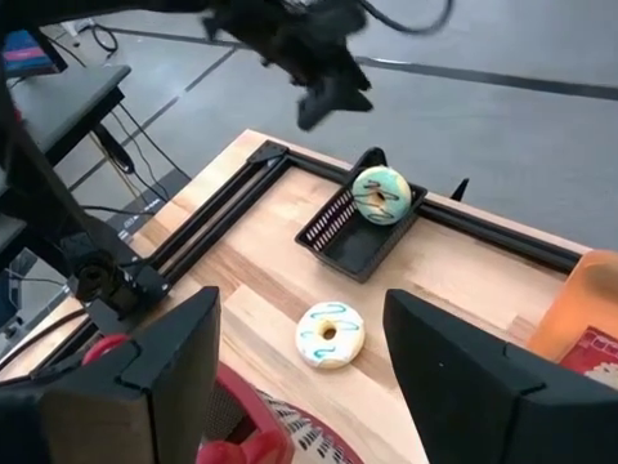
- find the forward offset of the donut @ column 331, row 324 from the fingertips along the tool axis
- 35.3 cm
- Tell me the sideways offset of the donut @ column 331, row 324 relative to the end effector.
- 7.2 cm right
